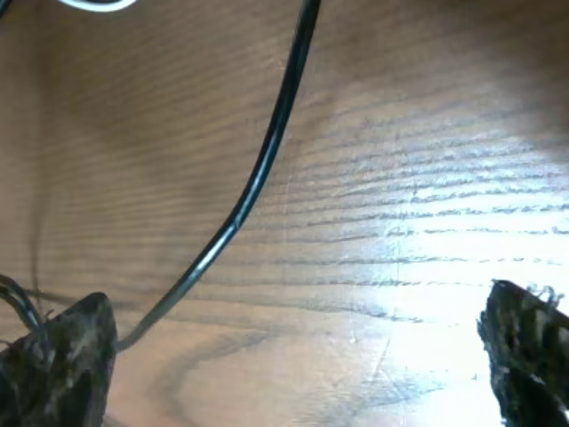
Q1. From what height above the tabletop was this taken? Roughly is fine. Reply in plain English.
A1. The lens's height over the tabletop is 139 mm.

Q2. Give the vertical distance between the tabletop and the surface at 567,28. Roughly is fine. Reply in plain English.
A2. Measured up from the tabletop, the surface at 567,28 is at 0 mm.

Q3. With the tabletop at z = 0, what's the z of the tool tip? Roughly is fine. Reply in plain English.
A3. The fingertips are 69 mm off the tabletop.

